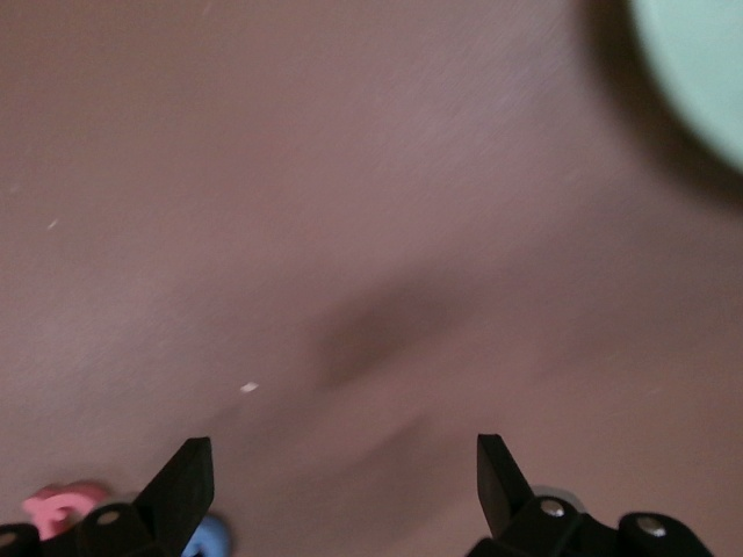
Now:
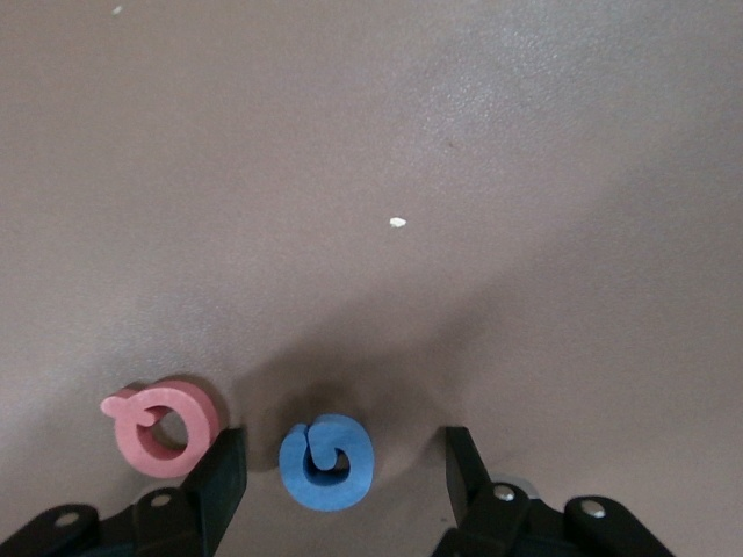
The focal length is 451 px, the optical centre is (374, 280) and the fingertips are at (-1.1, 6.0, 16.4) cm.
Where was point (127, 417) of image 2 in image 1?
[43, 513]
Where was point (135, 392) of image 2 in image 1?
[50, 495]
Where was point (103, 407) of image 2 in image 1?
[25, 505]
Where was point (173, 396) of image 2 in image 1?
[78, 500]
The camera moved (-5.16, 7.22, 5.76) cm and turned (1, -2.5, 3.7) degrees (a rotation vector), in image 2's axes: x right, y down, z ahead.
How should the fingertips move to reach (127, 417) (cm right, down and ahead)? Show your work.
Match in image 1: (43, 513)
Lens distortion: small
With the camera's turn undone = (43, 513) rotated by (-1, 2.5, -3.7) degrees = (85, 536)
Parallax in y = 536 - 417 = 119 px
Pixels from centre = 536 - 280 = 256 px
Depth = (focal length * move down - pixels from centre * move ahead) / parallax = (451 * 7.22 - 256 * 5.76) / 119 = (3256.22 - 1474.56) / 119 = 1781.66 / 119 = 15.0 cm
Right of the camera = (x - centre x) * depth / focal length = (127 - 374) * 15.0 / 451 = -8.2 cm
Down from the camera = (y - centre y) * depth / focal length = (417 - 280) * 15.0 / 451 = 4.6 cm
From the fingertips = (right, down, depth) - fingertips = (-8.2, 4.6, 15.0) - (-1.1, 6.0, 16.4) = (-7.1, -1.4, -1.4) cm
Would the fingertips close on that exact spot? no
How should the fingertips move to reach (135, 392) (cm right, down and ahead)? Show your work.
Match in image 1: (50, 495)
Lens distortion: small
With the camera's turn undone = (50, 495) rotated by (-1, 2.5, -3.7) degrees = (91, 518)
Parallax in y = 518 - 392 = 126 px
Pixels from centre = 518 - 280 = 238 px
Depth = (focal length * move down - pixels from centre * move ahead) / parallax = (451 * 7.22 - 238 * 5.76) / 126 = (3256.22 - 1370.88) / 126 = 1885.34 / 126 = 15.0 cm
Right of the camera = (x - centre x) * depth / focal length = (135 - 374) * 15.0 / 451 = -7.9 cm
Down from the camera = (y - centre y) * depth / focal length = (392 - 280) * 15.0 / 451 = 3.7 cm
From the fingertips = (right, down, depth) - fingertips = (-7.9, 3.7, 15.0) - (-1.1, 6.0, 16.4) = (-6.8, -2.3, -1.4) cm
Would the fingertips close on that exact spot? no
